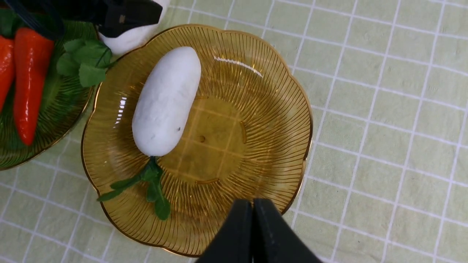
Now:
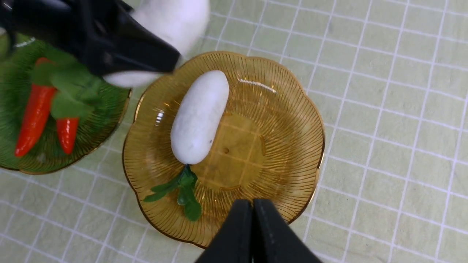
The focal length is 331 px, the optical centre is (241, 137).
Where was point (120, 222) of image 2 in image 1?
[85, 221]
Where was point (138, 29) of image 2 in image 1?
moved
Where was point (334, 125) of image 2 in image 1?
[323, 108]
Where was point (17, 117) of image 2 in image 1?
out of view
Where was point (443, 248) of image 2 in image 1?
[443, 244]
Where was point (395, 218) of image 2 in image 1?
[390, 211]
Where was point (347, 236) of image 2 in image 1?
[337, 232]
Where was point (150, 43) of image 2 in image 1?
moved
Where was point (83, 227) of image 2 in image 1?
[44, 228]
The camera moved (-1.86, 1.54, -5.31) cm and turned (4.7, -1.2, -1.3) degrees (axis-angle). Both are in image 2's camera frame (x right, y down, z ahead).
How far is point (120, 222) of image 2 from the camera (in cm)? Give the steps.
In image 1: (85, 221)
Lens distortion: small
Without the rotation = (85, 221) rotated by (-4.7, 1.2, 1.3) degrees = (88, 246)
Disparity in x = 88 - 120 = -32 px
Pixels from centre = 88 - 241 = -153 px
Depth = (focal length · move right - pixels from centre · move ahead) / disparity = (331 · (-1.86) - (-153) · (-5.31)) / (-32) = (-615.66 - 812.43) / (-32) = -1428.09 / (-32) = 44.6 cm
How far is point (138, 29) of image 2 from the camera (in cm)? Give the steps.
In image 1: it moved, so can't triangulate
Depth by eye ≈ 25.6 cm
